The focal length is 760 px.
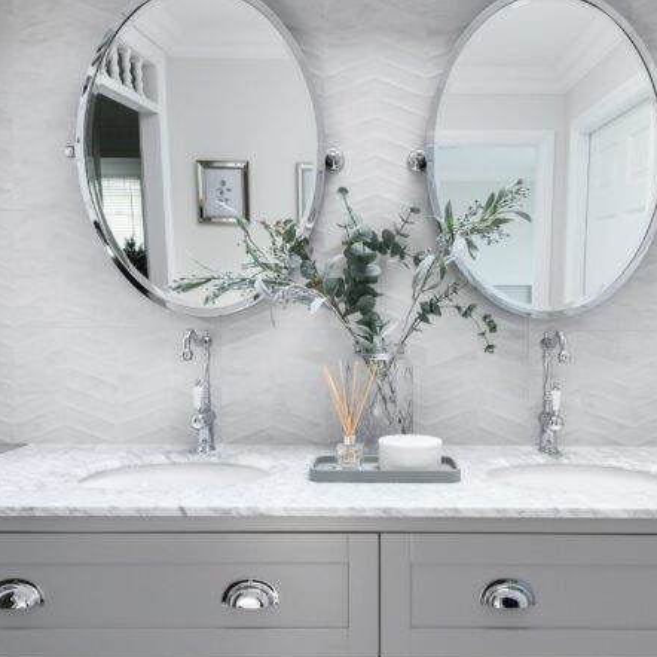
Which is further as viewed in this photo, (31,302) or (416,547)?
(31,302)

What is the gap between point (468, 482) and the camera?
1.61 m

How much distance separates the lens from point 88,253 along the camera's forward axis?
204 cm

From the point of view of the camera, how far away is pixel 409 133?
6.49 ft

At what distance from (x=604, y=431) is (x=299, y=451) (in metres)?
0.80

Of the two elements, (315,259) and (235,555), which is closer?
(235,555)

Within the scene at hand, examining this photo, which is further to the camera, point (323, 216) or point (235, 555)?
point (323, 216)

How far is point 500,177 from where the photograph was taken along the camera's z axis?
193 cm

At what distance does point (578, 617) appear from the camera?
1.40 meters

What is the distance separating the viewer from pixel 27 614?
1466 mm

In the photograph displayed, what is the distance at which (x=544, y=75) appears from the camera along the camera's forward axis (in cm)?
189

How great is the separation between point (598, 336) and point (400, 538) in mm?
886

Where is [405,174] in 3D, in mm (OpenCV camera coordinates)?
(202, -405, 1984)

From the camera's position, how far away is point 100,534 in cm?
145

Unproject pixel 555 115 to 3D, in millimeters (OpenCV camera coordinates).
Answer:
(577, -543, 1894)

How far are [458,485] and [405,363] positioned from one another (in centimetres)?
37

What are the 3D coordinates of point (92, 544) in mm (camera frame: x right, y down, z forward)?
(-434, 399, 1451)

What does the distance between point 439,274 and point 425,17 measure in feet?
2.23

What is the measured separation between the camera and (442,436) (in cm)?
200

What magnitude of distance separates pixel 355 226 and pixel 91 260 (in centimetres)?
71

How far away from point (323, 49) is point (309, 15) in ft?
0.32
